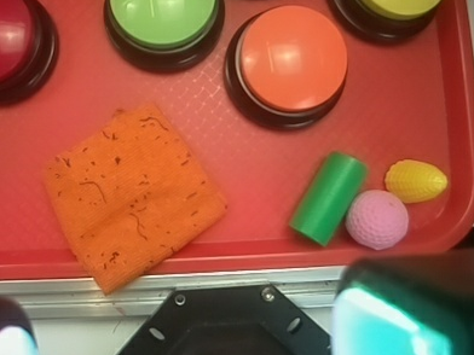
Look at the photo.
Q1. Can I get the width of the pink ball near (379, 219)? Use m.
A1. Somewhere near 0.040 m.

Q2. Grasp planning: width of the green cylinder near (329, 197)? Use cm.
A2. Something like 3.0 cm.

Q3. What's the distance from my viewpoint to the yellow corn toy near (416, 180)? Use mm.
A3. Roughly 266 mm.

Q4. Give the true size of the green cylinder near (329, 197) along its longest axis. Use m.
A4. About 0.062 m, I think.

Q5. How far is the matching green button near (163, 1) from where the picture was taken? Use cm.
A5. Close to 26.2 cm.

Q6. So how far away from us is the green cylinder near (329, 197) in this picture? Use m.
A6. I'd estimate 0.267 m.

